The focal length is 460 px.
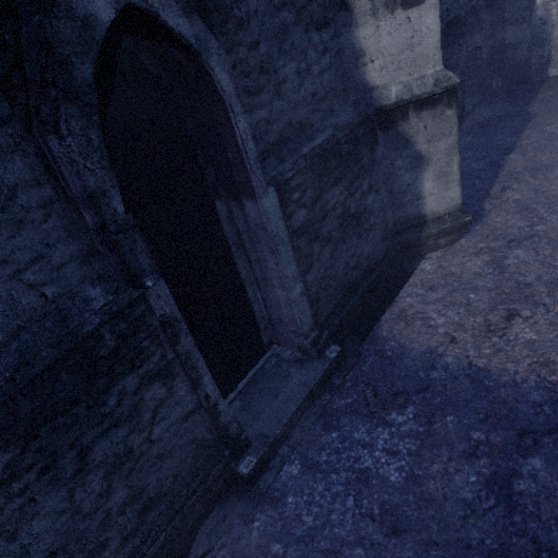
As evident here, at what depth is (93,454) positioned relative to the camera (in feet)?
11.6

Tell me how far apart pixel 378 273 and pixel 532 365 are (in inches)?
87.4

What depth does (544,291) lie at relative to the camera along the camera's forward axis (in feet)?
18.8

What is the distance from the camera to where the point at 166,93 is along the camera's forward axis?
4.08m

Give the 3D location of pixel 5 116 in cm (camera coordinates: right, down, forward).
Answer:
(-172, -102, 287)

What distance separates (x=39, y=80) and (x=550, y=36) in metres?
12.8

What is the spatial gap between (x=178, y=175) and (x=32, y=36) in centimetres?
172

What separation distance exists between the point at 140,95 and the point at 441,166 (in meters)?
4.33

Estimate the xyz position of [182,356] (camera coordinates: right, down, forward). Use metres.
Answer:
(-0.84, 0.68, 4.03)

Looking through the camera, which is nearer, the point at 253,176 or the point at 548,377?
the point at 253,176

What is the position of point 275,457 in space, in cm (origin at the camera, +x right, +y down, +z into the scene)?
(-3, 186, 483)

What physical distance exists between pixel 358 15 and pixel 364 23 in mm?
120

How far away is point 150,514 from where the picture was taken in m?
4.07

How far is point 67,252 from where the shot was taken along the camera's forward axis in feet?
11.0

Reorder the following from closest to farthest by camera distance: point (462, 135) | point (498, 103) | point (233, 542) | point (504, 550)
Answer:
point (504, 550), point (233, 542), point (462, 135), point (498, 103)

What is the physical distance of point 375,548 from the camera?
12.8ft

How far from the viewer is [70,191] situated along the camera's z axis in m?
3.20

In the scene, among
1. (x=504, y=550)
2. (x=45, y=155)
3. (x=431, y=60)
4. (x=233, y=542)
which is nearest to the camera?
(x=45, y=155)

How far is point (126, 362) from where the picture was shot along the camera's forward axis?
142 inches

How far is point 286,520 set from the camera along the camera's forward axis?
4.29 metres

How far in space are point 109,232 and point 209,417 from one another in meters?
2.07

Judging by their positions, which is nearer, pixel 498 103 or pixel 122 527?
pixel 122 527

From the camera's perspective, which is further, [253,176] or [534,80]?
[534,80]
